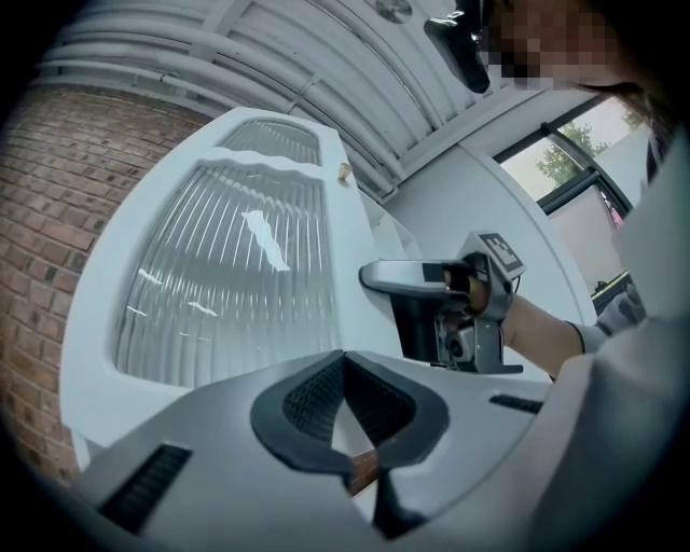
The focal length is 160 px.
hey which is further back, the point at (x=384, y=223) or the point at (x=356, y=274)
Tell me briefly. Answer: The more distant is the point at (x=384, y=223).
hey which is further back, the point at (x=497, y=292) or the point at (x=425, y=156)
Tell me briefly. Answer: The more distant is the point at (x=425, y=156).
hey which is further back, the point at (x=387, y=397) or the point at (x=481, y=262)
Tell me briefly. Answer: The more distant is the point at (x=481, y=262).
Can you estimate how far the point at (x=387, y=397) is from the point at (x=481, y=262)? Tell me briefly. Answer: Somewhere around 14.7cm.
